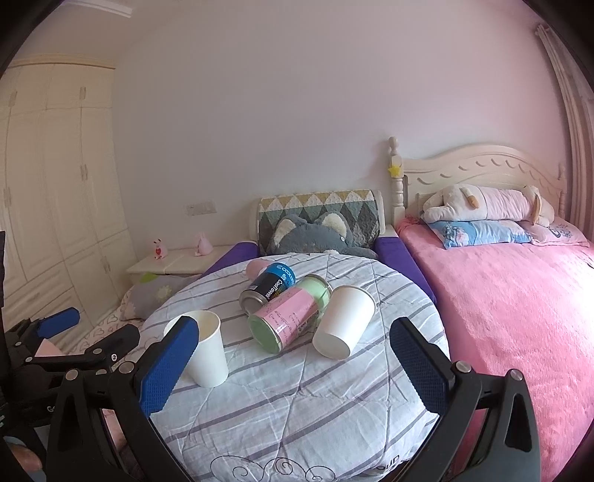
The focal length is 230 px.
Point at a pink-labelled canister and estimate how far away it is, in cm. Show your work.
Position in the image: (287, 315)
Edges: (279, 295), (305, 329)
Size in pixels = √((305 - 279)² + (329 - 295)²) = 43 px
True size ≈ 6.2 cm
Depth = focal length · true size / size in pixels = 230 · 6.2 / 43 = 33.2 cm
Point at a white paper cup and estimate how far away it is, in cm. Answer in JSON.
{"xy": [349, 312], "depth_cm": 28.1}
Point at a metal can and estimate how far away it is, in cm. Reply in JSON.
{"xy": [277, 277], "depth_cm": 41.2}
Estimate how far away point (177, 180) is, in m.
1.492
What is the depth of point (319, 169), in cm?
128.3
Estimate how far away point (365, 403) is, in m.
0.201
